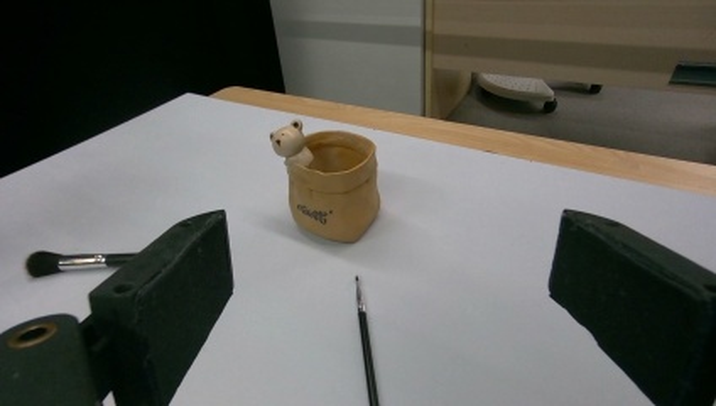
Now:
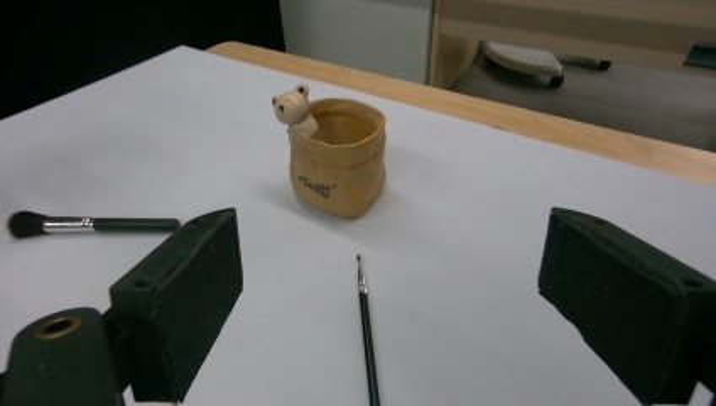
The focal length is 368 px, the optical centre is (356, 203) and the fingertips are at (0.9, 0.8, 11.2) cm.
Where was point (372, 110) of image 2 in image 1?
[363, 140]
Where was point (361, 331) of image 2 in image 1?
[361, 348]
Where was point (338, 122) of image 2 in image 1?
[332, 153]
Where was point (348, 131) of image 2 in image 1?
[342, 160]
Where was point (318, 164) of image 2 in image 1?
[314, 192]
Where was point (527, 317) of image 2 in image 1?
[533, 331]
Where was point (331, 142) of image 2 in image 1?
[325, 171]
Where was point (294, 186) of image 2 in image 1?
[294, 215]
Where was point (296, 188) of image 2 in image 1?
[295, 216]
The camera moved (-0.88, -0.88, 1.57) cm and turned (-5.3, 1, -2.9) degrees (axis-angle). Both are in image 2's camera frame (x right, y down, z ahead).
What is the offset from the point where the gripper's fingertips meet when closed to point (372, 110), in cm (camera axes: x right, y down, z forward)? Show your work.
Match in image 1: (363, 140)
Lens distortion: small
With the camera's turn undone = (363, 140) rotated by (5.3, -1, 2.9) degrees = (361, 105)
Disparity in x = 361 - 372 = -11 px
Pixels from centre = 361 - 356 = 5 px
Depth = (focal length * move right - pixels from centre * move ahead) / disparity = (368 * (-0.88) - 5 * 1.57) / (-11) = (-323.84 - 7.85) / (-11) = -331.69 / (-11) = 30.2 cm
Right of the camera = (x - centre x) * depth / focal length = (372 - 356) * 30.2 / 368 = 1.3 cm
Down from the camera = (y - centre y) * depth / focal length = (110 - 203) * 30.2 / 368 = -7.6 cm
From the fingertips = (right, down, depth) - fingertips = (1.3, -7.6, 30.2) - (0.9, 0.8, 11.2) = (0.4, -8.4, 19.0) cm
Would closing now pinch that exact spot? no
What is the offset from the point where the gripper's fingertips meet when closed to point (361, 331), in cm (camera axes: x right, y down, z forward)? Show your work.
Match in image 1: (361, 348)
Lens distortion: small
With the camera's turn undone = (361, 348) rotated by (5.3, -1, 2.9) degrees = (348, 310)
Disparity in y = 310 - 331 = -21 px
Pixels from centre = 310 - 203 = 107 px
Depth = (focal length * move down - pixels from centre * move ahead) / disparity = (368 * (-0.88) - 107 * 1.57) / (-21) = (-323.84 - 167.99) / (-21) = -491.83 / (-21) = 23.4 cm
Right of the camera = (x - centre x) * depth / focal length = (361 - 356) * 23.4 / 368 = 0.3 cm
Down from the camera = (y - centre y) * depth / focal length = (331 - 203) * 23.4 / 368 = 8.1 cm
From the fingertips = (right, down, depth) - fingertips = (0.3, 8.1, 23.4) - (0.9, 0.8, 11.2) = (-0.6, 7.3, 12.2) cm
Would closing now pinch that exact spot? no
